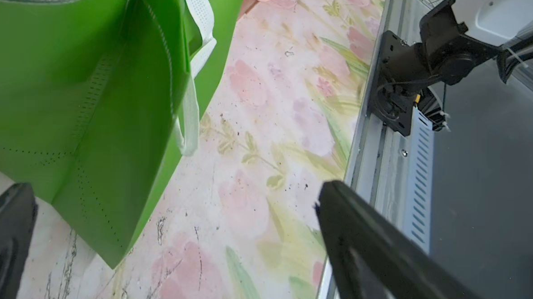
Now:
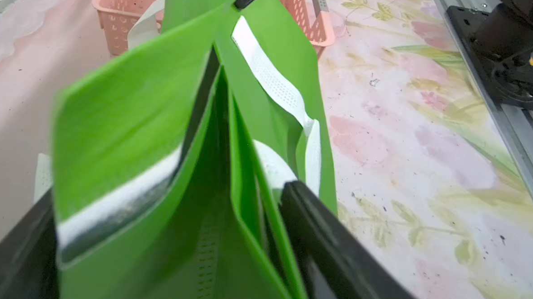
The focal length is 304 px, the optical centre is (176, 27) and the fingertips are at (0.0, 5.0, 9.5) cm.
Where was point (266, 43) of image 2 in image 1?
out of view
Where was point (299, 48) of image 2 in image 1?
out of view
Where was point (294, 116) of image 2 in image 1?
[200, 29]
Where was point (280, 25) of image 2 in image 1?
out of view
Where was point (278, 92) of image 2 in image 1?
[196, 6]
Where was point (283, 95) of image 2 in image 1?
[199, 10]
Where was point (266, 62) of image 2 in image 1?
out of view
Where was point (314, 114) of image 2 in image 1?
[216, 36]
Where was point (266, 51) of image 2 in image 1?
out of view
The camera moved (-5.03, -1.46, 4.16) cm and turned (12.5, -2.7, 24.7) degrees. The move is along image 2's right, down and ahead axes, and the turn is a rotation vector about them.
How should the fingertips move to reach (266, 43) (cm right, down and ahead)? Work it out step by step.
Match in image 1: out of view, so can't triangulate
Depth ≈ 23.9 cm
Right of the camera = (x - centre x) · depth / focal length = (266 - 176) · 23.9 / 304 = 7.1 cm
Down from the camera = (y - centre y) · depth / focal length = (43 - 27) · 23.9 / 304 = 1.3 cm
From the fingertips = (right, down, depth) - fingertips = (7.1, 1.3, 23.9) - (0.0, 5.0, 9.5) = (7.1, -3.7, 14.4) cm
Would the fingertips close on that exact spot? no
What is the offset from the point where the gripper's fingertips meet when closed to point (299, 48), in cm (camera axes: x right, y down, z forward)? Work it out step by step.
Match in image 1: out of view, so can't triangulate
Depth ≈ 28.0 cm
Right of the camera ≈ 11.4 cm
Down from the camera ≈ 1.8 cm
From the fingertips = (right, down, depth) - fingertips = (11.4, 1.8, 28.0) - (0.0, 5.0, 9.5) = (11.4, -3.2, 18.5) cm
Would the fingertips close on that exact spot? no
